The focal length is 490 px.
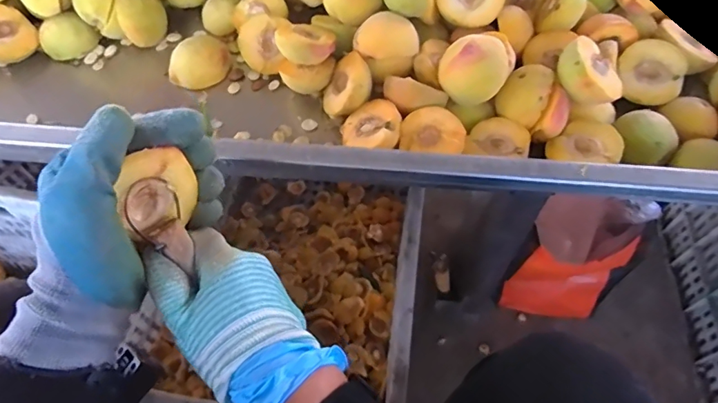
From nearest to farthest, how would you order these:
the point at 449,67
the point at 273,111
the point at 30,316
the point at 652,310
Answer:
the point at 30,316 < the point at 449,67 < the point at 273,111 < the point at 652,310

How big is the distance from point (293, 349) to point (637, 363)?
650 mm

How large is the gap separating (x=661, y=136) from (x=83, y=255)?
0.449 metres

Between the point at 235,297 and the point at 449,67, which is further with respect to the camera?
the point at 449,67

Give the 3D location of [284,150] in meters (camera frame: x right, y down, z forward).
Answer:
(-0.063, -0.042, 0.411)

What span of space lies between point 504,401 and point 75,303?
282mm

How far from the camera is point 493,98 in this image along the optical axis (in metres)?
0.448

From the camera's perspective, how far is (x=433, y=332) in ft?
2.557

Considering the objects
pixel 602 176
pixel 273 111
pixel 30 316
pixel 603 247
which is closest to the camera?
pixel 30 316

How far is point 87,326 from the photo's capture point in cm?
28.2

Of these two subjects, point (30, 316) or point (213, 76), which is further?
point (213, 76)

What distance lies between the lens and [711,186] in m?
0.380

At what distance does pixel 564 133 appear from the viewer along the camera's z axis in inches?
17.24

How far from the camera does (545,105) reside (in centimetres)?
42.9

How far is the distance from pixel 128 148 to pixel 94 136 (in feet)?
0.070

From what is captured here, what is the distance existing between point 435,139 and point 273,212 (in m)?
0.518

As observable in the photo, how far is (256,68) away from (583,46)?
31.0cm

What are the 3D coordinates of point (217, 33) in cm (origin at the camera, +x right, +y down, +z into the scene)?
(-16.2, -19.2, 56.1)

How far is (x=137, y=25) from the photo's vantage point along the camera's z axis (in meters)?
0.524

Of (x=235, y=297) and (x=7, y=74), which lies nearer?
(x=235, y=297)

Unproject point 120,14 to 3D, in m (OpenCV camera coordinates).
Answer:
(-0.250, -0.197, 0.516)

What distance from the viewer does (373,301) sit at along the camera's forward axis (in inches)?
25.54

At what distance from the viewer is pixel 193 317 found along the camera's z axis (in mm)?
295
